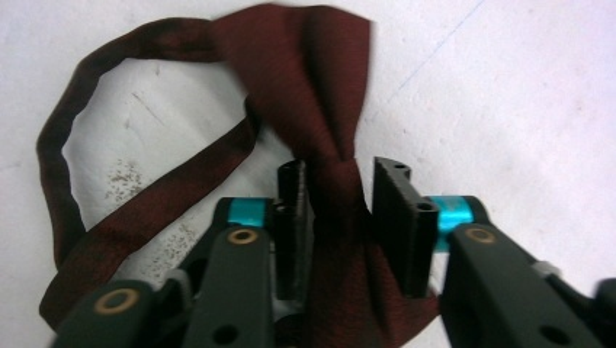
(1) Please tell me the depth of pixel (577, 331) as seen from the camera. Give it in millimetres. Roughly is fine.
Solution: 44 millimetres
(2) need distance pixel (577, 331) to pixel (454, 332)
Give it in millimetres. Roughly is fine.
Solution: 25 millimetres
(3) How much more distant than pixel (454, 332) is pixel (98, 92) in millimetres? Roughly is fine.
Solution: 40 millimetres
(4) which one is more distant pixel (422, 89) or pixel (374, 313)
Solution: pixel (422, 89)
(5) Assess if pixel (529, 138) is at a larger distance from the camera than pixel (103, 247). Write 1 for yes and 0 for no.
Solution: 1
